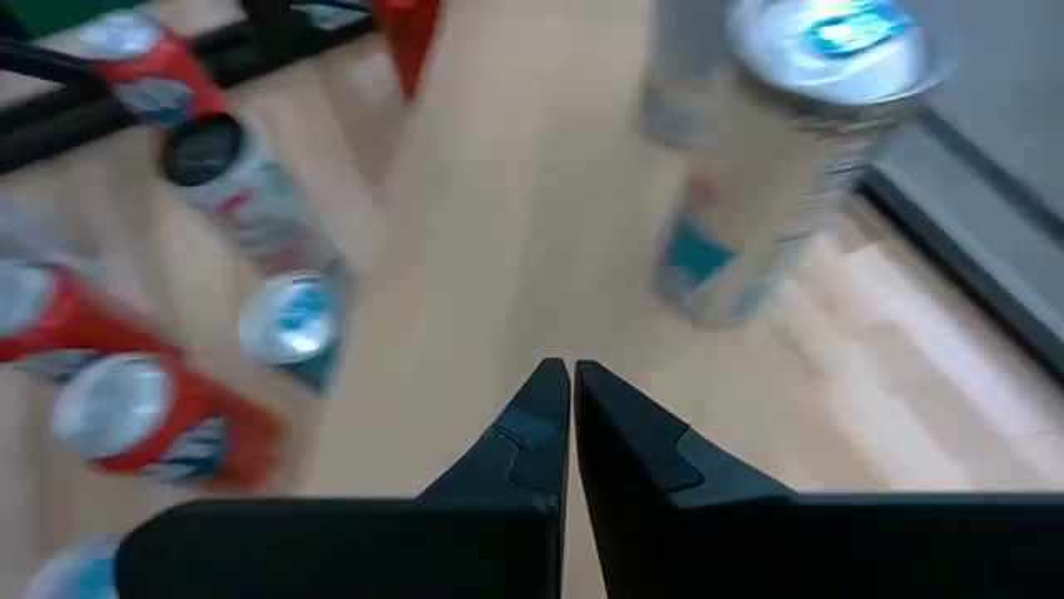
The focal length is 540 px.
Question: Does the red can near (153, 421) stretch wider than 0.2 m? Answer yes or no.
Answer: no

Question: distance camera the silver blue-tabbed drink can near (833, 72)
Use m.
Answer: approx. 0.131 m

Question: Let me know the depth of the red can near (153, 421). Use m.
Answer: approx. 0.270 m

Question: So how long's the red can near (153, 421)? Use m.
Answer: approx. 0.131 m

